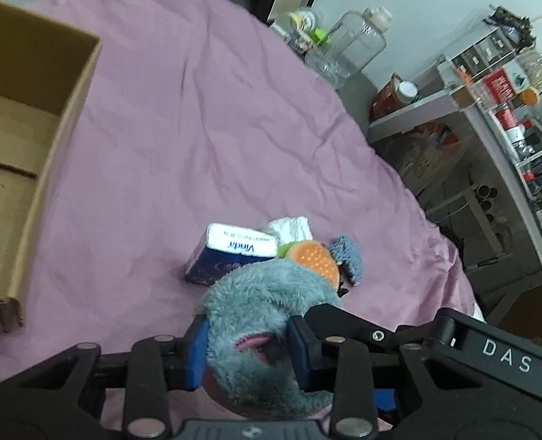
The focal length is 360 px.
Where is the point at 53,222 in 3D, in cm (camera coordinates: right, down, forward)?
(-15.9, 0.0, 22.6)

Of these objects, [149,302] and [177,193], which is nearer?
[149,302]

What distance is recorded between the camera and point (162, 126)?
1.090 feet

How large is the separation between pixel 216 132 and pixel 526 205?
2.147ft

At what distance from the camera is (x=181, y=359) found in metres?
0.097

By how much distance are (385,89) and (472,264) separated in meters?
0.618

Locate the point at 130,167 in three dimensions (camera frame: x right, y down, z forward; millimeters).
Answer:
(-121, -46, 289)

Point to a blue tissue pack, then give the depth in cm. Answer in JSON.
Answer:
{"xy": [227, 253], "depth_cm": 23.6}

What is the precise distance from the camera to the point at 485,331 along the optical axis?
0.104 metres

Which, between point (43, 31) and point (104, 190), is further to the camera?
point (104, 190)

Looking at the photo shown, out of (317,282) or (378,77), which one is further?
(378,77)

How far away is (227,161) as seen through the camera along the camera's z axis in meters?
0.373

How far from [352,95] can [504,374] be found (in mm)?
842

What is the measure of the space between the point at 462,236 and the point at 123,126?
1.231m

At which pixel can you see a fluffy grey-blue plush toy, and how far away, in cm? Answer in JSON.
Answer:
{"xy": [268, 298], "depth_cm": 14.5}

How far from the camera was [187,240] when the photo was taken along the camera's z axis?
292 millimetres

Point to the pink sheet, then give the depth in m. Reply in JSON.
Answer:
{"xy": [182, 113], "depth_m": 0.357}

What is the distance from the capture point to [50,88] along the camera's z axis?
230 mm

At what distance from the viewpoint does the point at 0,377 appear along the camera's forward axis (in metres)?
0.155

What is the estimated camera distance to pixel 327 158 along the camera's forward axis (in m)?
0.516
